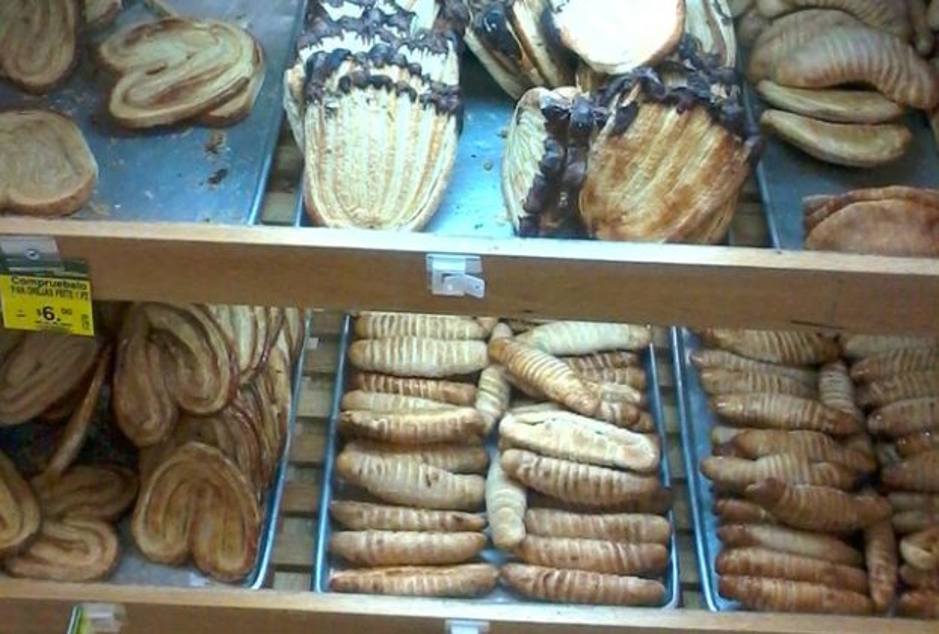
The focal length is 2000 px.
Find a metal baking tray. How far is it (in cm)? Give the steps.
Location: (491, 551)
Endpoints: (322, 485), (669, 485)
Apparent size = 669 - 322 = 347 px
Physical size: about 43.4 cm
Distance from the camera = focal length * physical size / apparent size = 2000 * 43.4 / 347 = 250.1 cm
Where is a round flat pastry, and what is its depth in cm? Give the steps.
Location: (181, 71)
Endpoints: (104, 67), (263, 65)
Apparent size = sqrt((263 - 104)^2 + (67 - 65)^2) = 159 px
Physical size: about 21.2 cm
Distance from the camera = focal length * physical size / apparent size = 2000 * 21.2 / 159 = 266.7 cm
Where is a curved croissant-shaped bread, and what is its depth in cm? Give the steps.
Location: (418, 580)
Endpoints: (329, 581), (497, 580)
Apparent size = sqrt((497 - 329)^2 + (581 - 580)^2) = 168 px
Physical size: about 20.5 cm
Distance from the camera = focal length * physical size / apparent size = 2000 * 20.5 / 168 = 244.0 cm
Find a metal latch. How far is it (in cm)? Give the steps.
Location: (456, 275)
Endpoints: (427, 269), (485, 283)
Apparent size = sqrt((485 - 427)^2 + (283 - 269)^2) = 60 px
Physical size: about 6.3 cm
Distance from the camera = focal length * physical size / apparent size = 2000 * 6.3 / 60 = 210.0 cm
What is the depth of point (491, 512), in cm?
249.8
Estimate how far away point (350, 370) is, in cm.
268.4
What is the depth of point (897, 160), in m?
2.606
